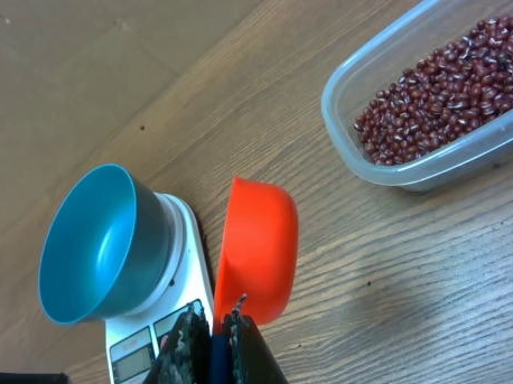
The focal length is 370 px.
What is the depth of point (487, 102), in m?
0.23
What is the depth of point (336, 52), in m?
0.39
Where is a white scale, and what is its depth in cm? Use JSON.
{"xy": [137, 330], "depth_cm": 39.2}
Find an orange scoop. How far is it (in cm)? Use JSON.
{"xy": [259, 247], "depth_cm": 13.2}
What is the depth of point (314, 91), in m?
0.39
